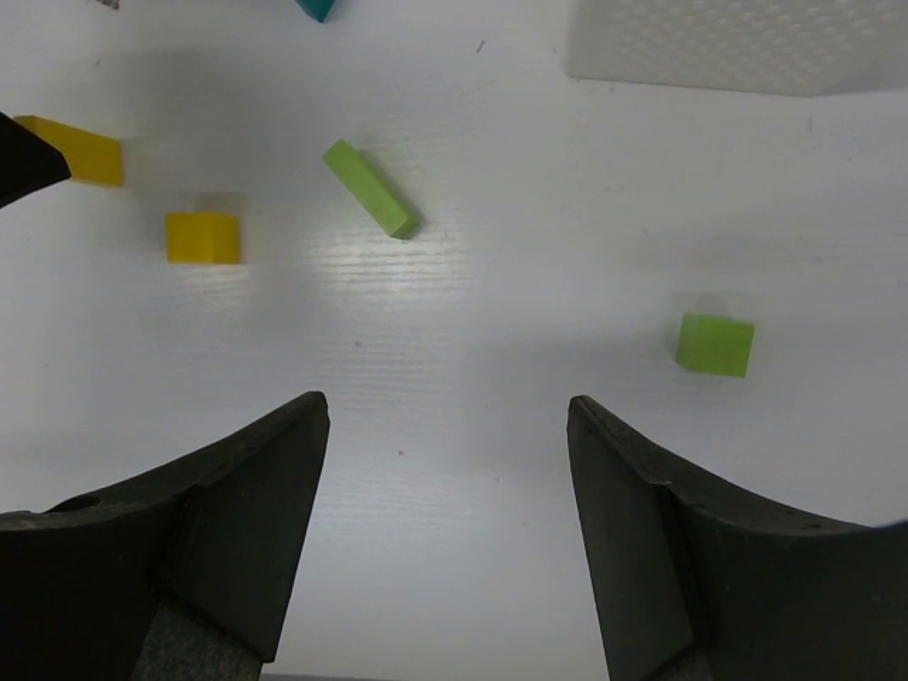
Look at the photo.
Question: If this photo were rotated 180 degrees, which side would the lime-green cube near column 714, row 344 be on, left or right?
Answer: left

Question: Copying the photo's arrangement of the lime-green cube near column 714, row 344 and the lime-green bar near column 361, row 178 onto a shelf, which side would the lime-green bar near column 361, row 178 occupy, right or left?
Answer: left

Question: To make the lime-green bar near column 361, row 178's bounding box enclose the narrow yellow block near column 200, row 237 as well, do you extend it on the left or right side?
Answer: left

Question: In a coordinate system for this image where y increases upward, would the lime-green cube near column 714, row 344 get a higher y value than the narrow yellow block near column 200, row 237?
Answer: no

